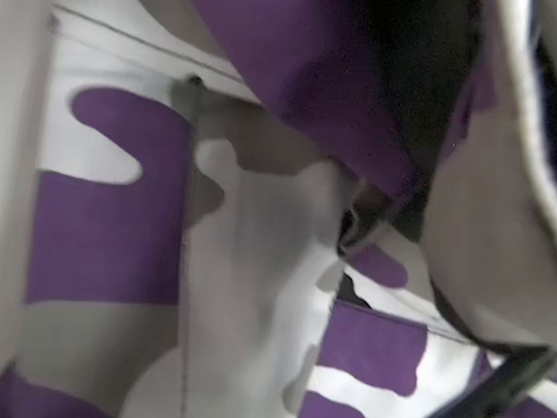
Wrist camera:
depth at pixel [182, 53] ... 7.2 inches
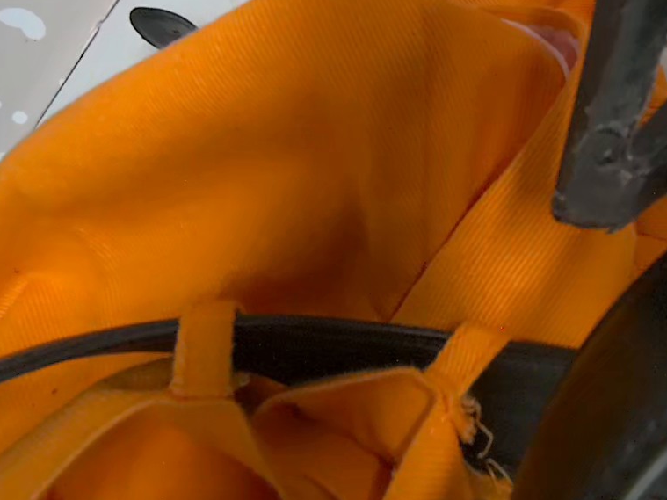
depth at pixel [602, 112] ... 3.2 inches
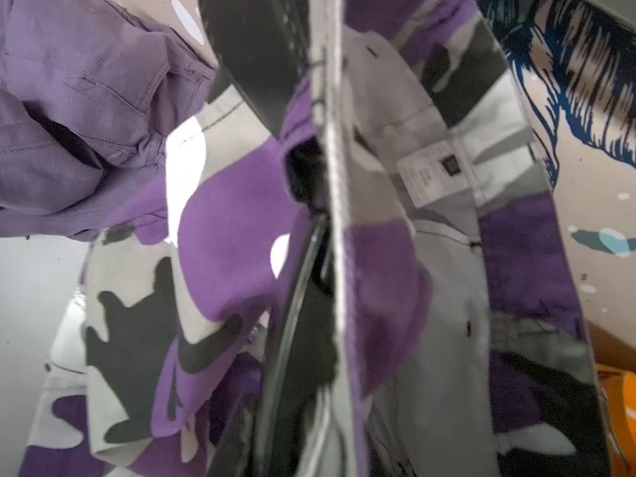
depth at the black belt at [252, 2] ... 3.0 inches
